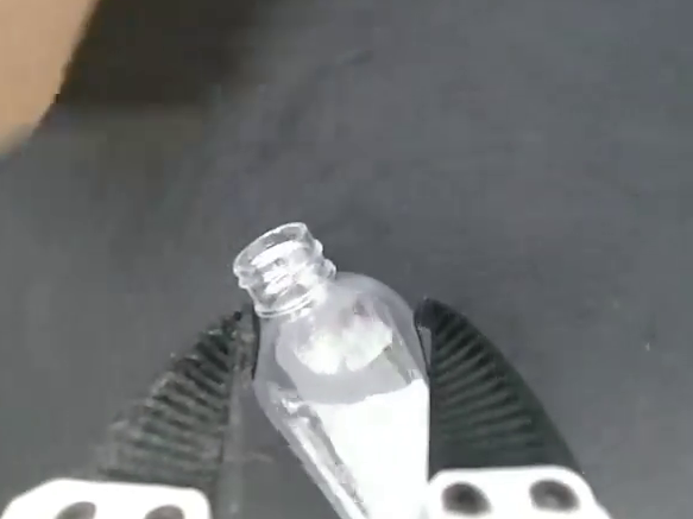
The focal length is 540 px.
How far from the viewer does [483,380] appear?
0.104 m

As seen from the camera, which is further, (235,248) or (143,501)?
(235,248)

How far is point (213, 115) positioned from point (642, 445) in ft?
0.596

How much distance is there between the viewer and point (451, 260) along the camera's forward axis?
155 millimetres

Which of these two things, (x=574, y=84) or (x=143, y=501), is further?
(x=574, y=84)

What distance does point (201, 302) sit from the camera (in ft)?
0.497

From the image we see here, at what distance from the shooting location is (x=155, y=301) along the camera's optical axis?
0.491 ft

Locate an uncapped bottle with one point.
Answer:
(332,364)

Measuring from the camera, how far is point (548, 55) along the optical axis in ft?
0.438

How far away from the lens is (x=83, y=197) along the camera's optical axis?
0.449 ft

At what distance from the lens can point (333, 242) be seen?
0.490 feet

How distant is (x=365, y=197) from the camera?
14.4cm

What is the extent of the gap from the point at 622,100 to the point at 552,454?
0.325 ft

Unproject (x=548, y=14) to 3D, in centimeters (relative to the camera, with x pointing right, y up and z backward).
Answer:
(4.8, 5.9, -13.0)

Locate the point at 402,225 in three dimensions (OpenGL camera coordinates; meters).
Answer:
(0.015, 0.009, -0.149)

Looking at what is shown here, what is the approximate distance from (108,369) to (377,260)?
0.278 ft
